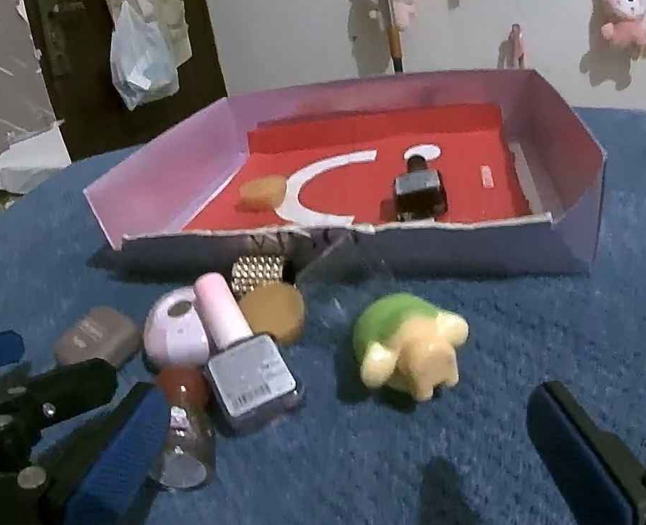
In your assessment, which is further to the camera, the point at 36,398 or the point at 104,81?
the point at 104,81

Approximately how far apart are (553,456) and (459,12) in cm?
142.6

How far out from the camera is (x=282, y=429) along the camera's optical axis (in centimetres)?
17.1

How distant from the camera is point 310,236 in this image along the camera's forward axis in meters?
0.22

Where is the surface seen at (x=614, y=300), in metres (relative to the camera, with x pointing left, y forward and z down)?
(-0.147, 0.185, 0.020)

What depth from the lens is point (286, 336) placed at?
7.90 inches

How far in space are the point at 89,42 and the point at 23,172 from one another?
43.6 centimetres

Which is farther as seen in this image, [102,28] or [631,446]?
[102,28]

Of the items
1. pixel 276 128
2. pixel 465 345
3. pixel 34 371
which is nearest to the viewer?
pixel 465 345

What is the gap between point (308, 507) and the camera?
0.14 metres

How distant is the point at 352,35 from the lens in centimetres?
133.5

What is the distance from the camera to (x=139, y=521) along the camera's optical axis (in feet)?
0.46

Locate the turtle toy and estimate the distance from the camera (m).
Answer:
[407,346], 0.160 m

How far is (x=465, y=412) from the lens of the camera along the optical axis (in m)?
0.16

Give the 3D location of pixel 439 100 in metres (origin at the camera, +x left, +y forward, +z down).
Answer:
(-0.108, 0.378, -0.152)

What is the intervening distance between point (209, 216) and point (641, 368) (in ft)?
1.05

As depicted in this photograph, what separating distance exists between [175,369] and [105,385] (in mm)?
36

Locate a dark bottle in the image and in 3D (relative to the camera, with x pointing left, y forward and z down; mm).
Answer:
(421, 191), at (-63, 273, -46)

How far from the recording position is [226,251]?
0.816 feet
